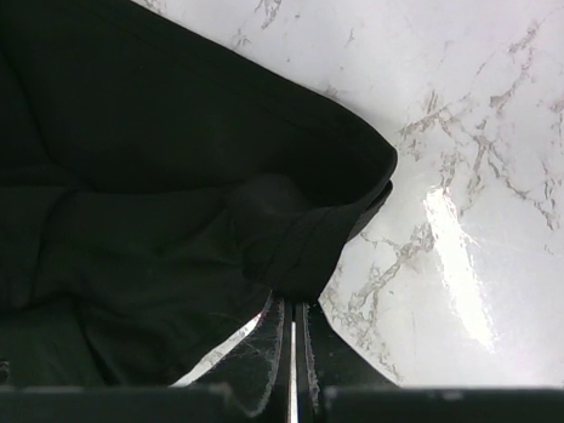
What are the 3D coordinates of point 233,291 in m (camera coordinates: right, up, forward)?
(-0.025, -0.042, 0.248)

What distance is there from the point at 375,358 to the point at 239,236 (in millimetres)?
93

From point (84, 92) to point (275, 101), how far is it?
0.347ft

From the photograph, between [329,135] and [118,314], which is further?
[118,314]

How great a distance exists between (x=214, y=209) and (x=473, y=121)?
134mm

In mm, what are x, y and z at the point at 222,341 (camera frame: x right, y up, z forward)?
(-32, -70, 253)

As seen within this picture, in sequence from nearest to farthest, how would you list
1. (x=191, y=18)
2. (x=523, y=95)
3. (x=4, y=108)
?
1. (x=523, y=95)
2. (x=191, y=18)
3. (x=4, y=108)

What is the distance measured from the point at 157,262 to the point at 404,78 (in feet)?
0.51

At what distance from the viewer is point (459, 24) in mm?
219

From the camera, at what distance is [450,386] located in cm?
23.2

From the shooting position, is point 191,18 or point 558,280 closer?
point 558,280

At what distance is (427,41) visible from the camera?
0.22m

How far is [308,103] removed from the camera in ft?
0.77

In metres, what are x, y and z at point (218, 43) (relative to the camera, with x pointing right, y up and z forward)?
(-0.032, 0.085, 0.244)

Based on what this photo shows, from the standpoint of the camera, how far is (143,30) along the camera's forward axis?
0.25 meters

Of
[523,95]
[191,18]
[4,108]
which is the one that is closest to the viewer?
[523,95]

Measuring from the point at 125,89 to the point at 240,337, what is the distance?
145mm

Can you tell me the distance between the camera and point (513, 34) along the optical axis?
0.21 metres

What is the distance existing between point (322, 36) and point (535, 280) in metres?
0.16

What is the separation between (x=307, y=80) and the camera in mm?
236

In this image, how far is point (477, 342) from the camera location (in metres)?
0.23

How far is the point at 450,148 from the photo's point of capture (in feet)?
0.73

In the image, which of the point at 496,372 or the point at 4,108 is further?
the point at 4,108
